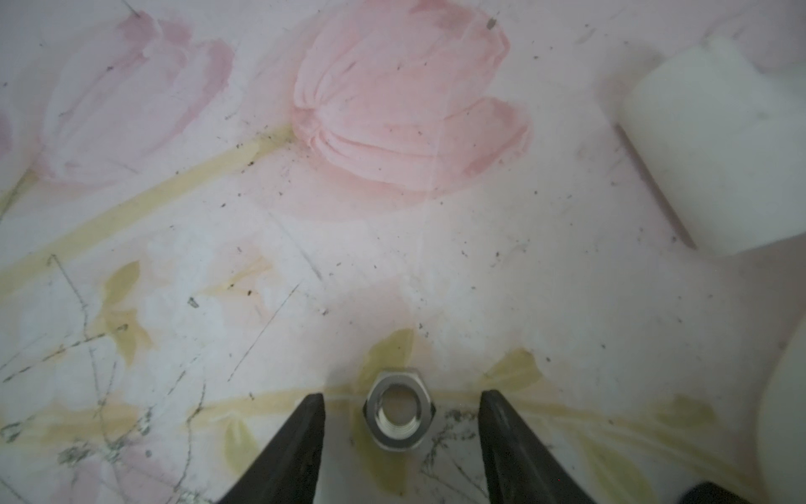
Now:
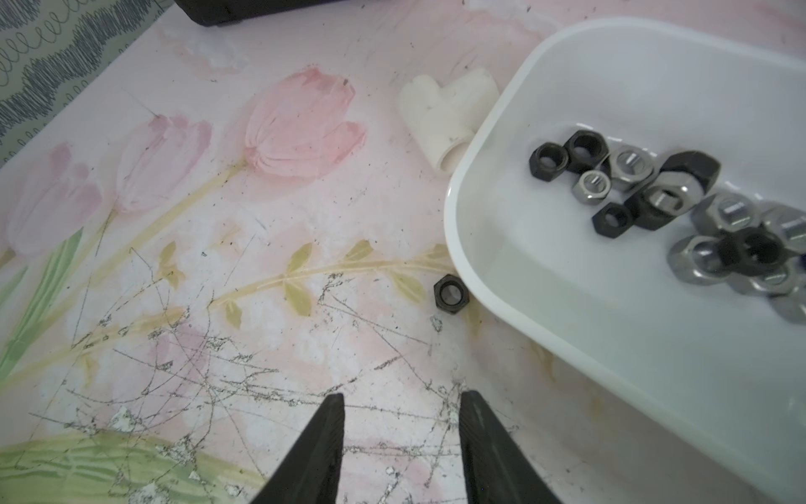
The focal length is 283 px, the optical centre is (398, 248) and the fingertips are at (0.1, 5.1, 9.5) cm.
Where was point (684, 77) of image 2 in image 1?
out of view
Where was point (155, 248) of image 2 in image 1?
[100, 267]
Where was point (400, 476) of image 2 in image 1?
out of view
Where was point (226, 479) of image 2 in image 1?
out of view
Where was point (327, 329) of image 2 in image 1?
out of view
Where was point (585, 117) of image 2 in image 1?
out of view
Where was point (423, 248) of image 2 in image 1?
[649, 397]
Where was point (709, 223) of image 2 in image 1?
out of view
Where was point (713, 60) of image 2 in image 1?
out of view
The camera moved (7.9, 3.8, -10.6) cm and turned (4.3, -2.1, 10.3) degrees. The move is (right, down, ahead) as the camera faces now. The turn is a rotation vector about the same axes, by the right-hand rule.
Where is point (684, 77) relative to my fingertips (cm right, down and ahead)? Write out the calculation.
Match in image 1: out of view, so can't triangulate
Depth ~ 15.1 cm
Right of the camera ~ 15.4 cm
Down from the camera ~ -8.5 cm
Offset = (right, down, depth) - fingertips = (15.4, -8.5, 15.1) - (0.1, 5.1, 9.5) = (15.3, -13.6, 5.6) cm
Is that point where the fingertips would close? no
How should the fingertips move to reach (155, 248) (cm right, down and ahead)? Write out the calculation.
Match in image 1: (100, 267)
Lens distortion: small
With the camera's turn undone = (100, 267) rotated by (-4.3, 2.1, -10.3) degrees = (127, 338)
Parallax in y = 338 - 248 = 90 px
Pixels from centre = 338 - 248 = 90 px
Depth = (focal length * move down - pixels from centre * move ahead) / parallax = (283 * 3.8 - 90 * (-10.6)) / 90 = (1075.4 - (-954)) / 90 = 2029.4 / 90 = 22.5 cm
Right of the camera = (x - centre x) * depth / focal length = (155 - 398) * 22.5 / 283 = -19.3 cm
Down from the camera = (y - centre y) * depth / focal length = (248 - 248) * 22.5 / 283 = 0.0 cm
Offset = (right, down, depth) - fingertips = (-19.3, 0.0, 22.5) - (0.1, 5.1, 9.5) = (-19.4, -5.1, 13.0) cm
Is that point where the fingertips would close? no
